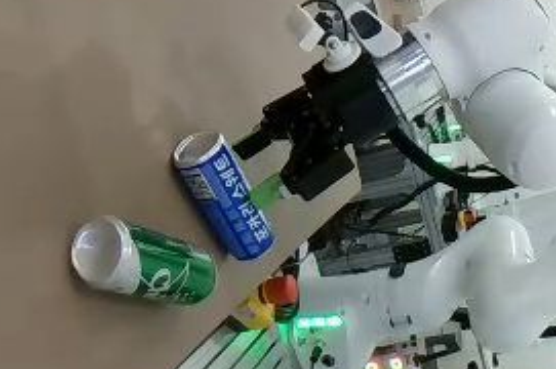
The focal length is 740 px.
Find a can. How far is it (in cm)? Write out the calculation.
Location: (226, 193)
Edges: (197, 210), (248, 185)
Apparent size = sqrt((248 - 197)^2 + (210 - 185)^2) = 57 px
Real size ≈ 5.7 cm
Depth = focal length * real size / apparent size = 740 * 5.7 / 57 = 74.0 cm
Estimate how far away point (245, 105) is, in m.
0.884
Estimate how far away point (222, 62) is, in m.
0.834
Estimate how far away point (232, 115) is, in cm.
84.0
